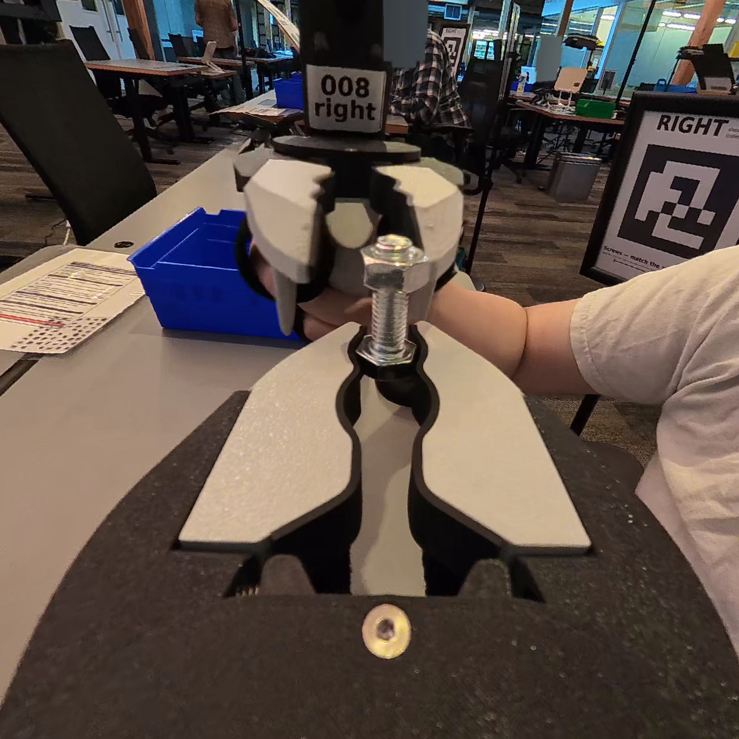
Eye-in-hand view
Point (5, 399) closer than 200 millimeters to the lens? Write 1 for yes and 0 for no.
0

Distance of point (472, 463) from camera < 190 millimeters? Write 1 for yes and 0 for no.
1

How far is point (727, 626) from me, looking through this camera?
249 millimeters

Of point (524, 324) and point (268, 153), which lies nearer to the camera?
point (268, 153)

